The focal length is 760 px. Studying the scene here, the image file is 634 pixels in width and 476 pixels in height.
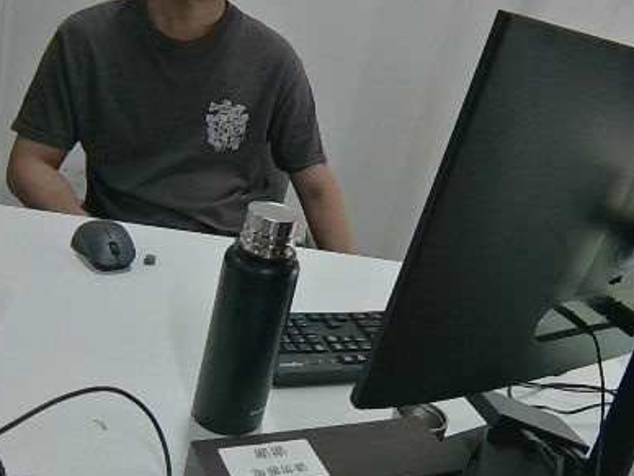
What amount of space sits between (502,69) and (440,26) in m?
1.996

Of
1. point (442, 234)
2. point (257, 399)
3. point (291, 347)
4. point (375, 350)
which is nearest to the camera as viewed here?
point (442, 234)

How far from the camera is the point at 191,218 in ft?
4.740

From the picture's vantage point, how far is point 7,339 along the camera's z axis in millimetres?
816

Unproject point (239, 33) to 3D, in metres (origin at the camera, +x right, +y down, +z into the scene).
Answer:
(-0.142, -0.380, 1.450)

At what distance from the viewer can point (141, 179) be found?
144.9 cm

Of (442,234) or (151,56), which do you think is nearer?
(442,234)

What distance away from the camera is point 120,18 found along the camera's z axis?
1416 millimetres

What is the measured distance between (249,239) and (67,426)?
0.239m

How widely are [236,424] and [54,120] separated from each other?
0.876 metres

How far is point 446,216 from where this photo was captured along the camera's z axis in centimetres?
52.3

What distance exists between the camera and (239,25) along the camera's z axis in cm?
145.6

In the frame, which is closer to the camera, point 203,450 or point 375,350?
point 375,350

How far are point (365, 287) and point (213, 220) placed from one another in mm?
430

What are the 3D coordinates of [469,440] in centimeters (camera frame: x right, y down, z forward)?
(16.6, 22.2, 80.6)

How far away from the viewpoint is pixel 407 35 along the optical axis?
7.766 ft

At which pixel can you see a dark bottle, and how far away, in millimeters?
[249,323], 697 millimeters

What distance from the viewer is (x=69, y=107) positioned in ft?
4.672
